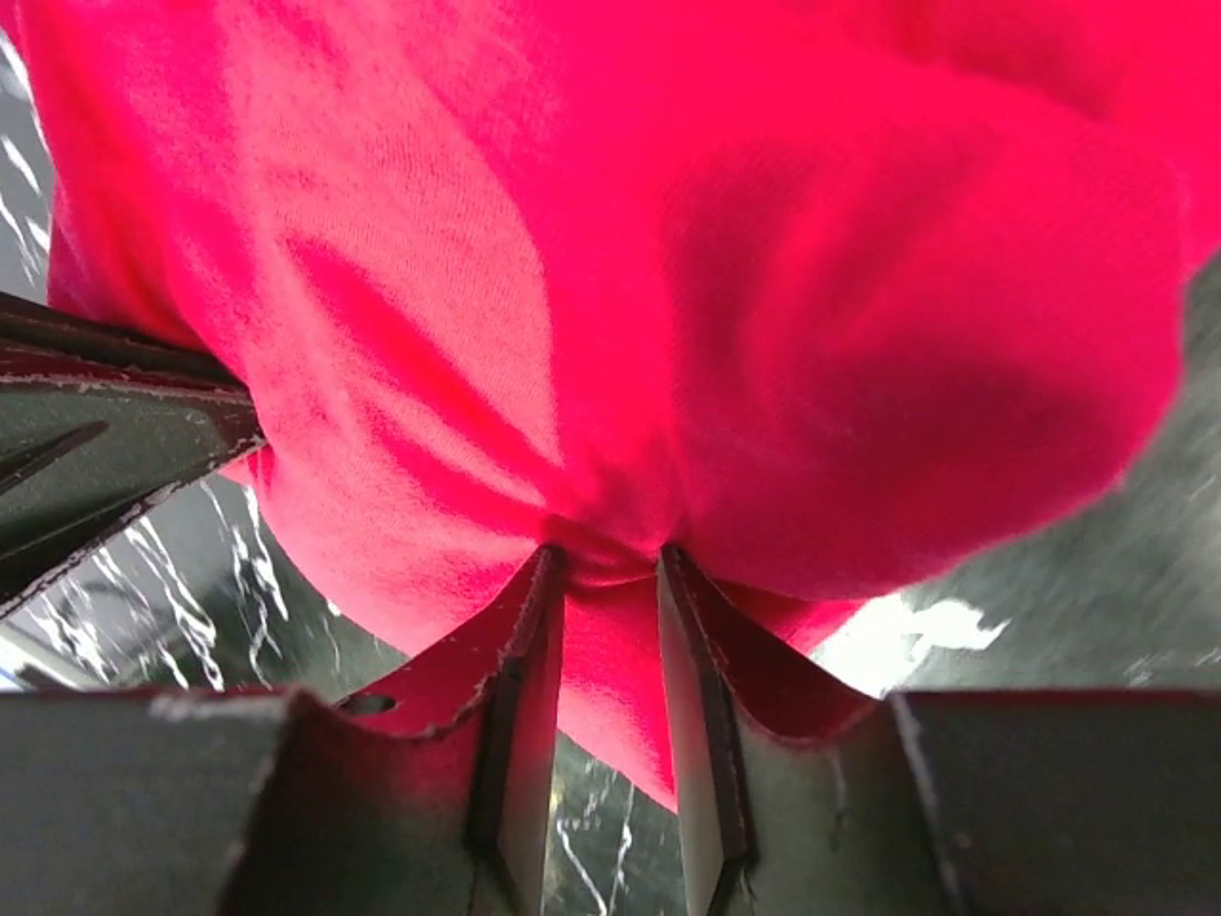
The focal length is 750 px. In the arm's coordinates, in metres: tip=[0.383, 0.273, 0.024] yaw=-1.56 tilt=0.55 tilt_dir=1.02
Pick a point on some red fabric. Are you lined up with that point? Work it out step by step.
Red fabric: pixel (794, 291)
Going straight down, the gripper lands at: (609, 563)
Error right in the image ~ 0.030 m
Error up in the image ~ 0.061 m
Image right, in the arm's axes = (cos(yaw), sin(yaw)) = (cos(-1.56), sin(-1.56)) = (0.011, -1.000)
Image up, in the arm's axes = (-sin(yaw), cos(yaw)) = (1.000, 0.011)
Move = error right * image right + error up * image up = 0.030 * (0.011, -1.000) + 0.061 * (1.000, 0.011) = (0.061, -0.029) m
Goal = tip + move = (0.383, 0.273) + (0.061, -0.029) = (0.444, 0.244) m
Length of the move = sqrt(0.061**2 + (-0.029)**2) = 0.068 m
Lined up (within 0.02 m)? 0.068 >= 0.02, so no
